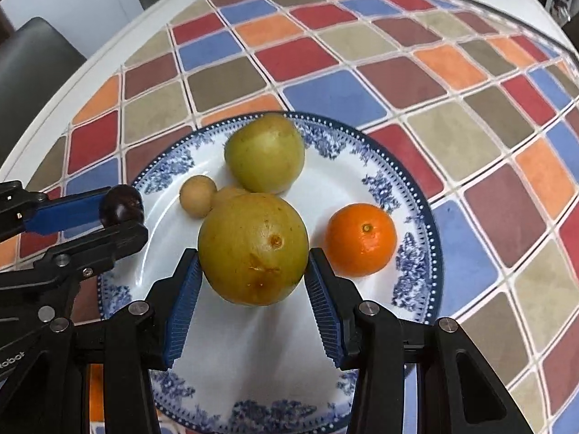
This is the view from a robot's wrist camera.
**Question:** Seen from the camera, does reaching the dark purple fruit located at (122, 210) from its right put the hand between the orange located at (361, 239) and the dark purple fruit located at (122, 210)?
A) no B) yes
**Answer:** B) yes

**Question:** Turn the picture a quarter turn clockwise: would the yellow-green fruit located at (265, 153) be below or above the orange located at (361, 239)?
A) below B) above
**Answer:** B) above

